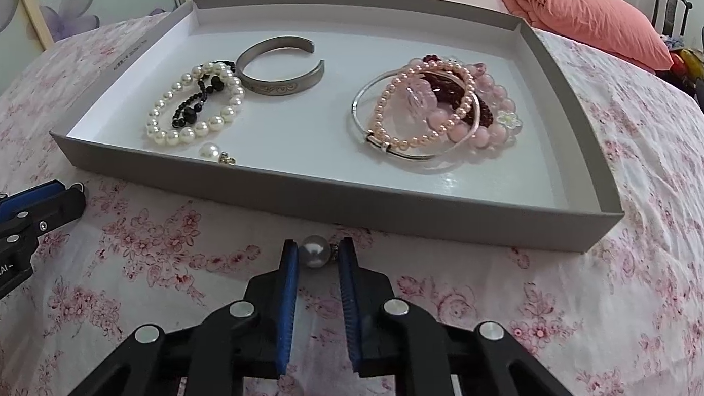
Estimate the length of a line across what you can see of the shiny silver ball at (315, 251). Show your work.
Physical span: about 1.3 cm
Opposite edges: (315, 235), (315, 267)
Span in pixels = 267 - 235 = 32 px
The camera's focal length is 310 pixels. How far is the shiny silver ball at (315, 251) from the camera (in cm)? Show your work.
Depth = focal length * physical span / span in pixels = 310 * 1.3 / 32 = 12.6 cm
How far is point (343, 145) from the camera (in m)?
0.169
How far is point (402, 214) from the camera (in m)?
0.117
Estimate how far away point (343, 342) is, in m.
0.106
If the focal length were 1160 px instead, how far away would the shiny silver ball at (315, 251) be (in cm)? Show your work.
Depth = focal length * physical span / span in pixels = 1160 * 1.3 / 32 = 47.1 cm
